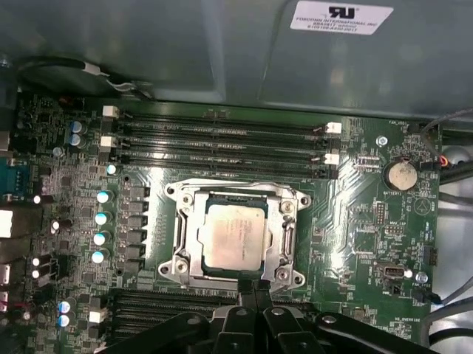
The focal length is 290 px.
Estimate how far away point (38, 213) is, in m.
0.202
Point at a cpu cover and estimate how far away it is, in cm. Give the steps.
Position in the image: (285, 237)
Edges: (175, 231), (295, 239)
Size in the image = √((295 - 175)² + (239 - 231)²) = 120 px
Actual size ≈ 8.2 cm
Depth = focal length × actual size / size in the image = 290 × 8.2 / 120 = 19.8 cm
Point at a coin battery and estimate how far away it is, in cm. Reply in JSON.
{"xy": [401, 175], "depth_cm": 20.1}
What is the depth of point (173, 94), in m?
0.204
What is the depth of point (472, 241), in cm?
22.0
